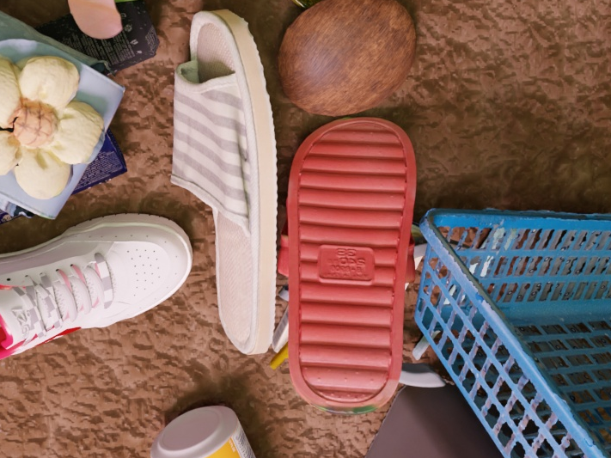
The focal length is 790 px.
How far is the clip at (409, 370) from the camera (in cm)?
65.2
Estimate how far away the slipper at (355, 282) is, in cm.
59.4
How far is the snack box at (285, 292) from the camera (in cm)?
67.1
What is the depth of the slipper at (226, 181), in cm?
60.4
